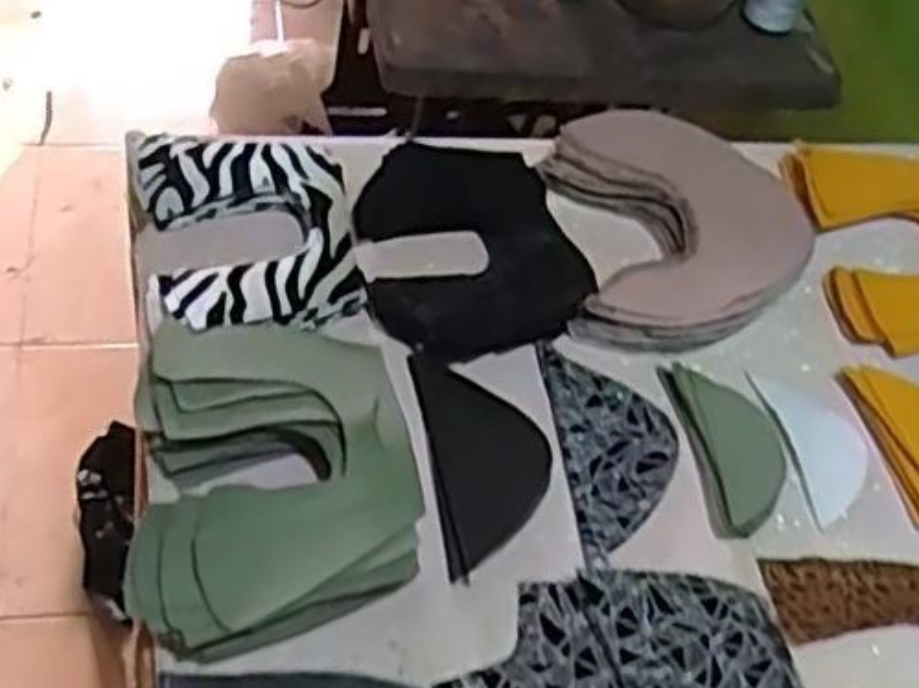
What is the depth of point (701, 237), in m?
0.735
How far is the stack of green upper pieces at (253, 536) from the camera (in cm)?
59.5
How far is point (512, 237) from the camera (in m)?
0.720
